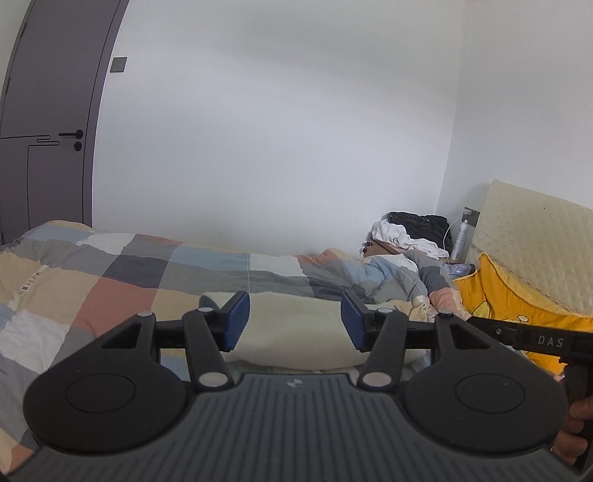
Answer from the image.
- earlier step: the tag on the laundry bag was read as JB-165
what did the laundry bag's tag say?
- it said JB-165
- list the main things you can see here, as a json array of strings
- ["black gripper", "patchwork bedding", "pillow", "grey door", "white wall", "pile of clothes", "yellow fabric item", "cream padded panel", "hand"]
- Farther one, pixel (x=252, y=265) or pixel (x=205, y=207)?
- Pixel (x=205, y=207) is the more distant one.
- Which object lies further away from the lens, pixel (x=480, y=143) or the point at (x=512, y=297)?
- The more distant is pixel (x=480, y=143).
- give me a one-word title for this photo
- bedroom
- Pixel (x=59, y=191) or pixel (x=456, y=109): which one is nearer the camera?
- The closer one is pixel (x=59, y=191).
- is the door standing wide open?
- no, it's shut
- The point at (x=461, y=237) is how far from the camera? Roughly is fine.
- Roughly 1.3 m from the viewpoint.
